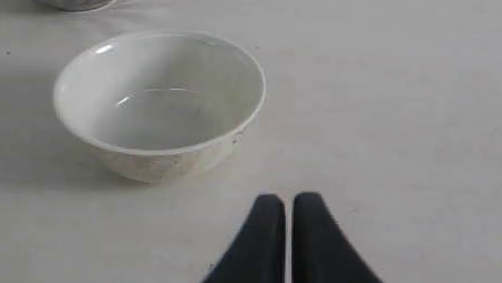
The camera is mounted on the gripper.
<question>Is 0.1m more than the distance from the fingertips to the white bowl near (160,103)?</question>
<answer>no</answer>
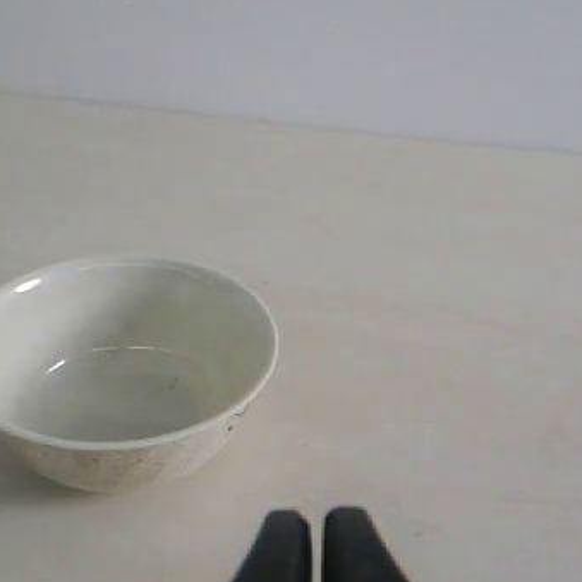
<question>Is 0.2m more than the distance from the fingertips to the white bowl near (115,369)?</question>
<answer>no</answer>
